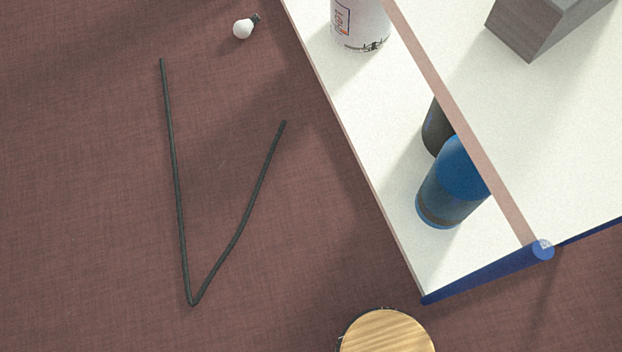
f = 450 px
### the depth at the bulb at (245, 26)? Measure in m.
~0.545 m.

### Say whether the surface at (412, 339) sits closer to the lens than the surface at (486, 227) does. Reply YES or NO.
YES.

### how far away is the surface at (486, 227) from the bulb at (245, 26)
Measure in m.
~0.360 m.

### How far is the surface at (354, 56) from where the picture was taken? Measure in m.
~0.526 m.

